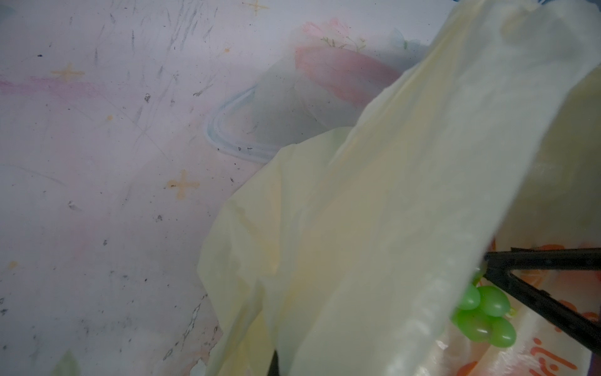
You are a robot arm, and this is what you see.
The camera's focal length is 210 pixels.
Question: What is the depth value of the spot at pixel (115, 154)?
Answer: 0.166 meters.

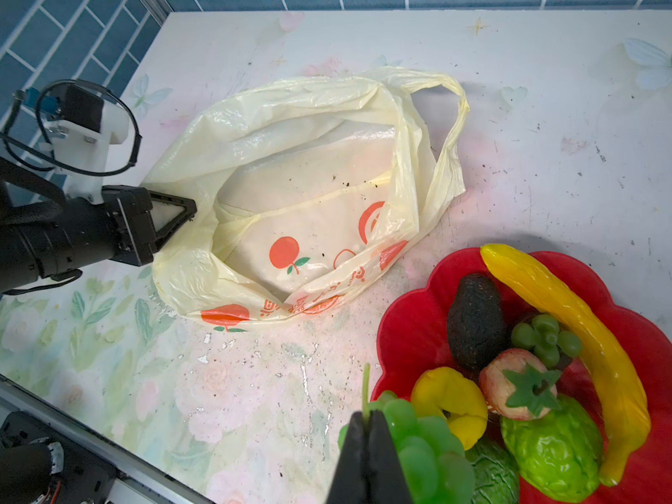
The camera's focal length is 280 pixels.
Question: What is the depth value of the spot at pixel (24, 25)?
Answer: 0.531 meters.

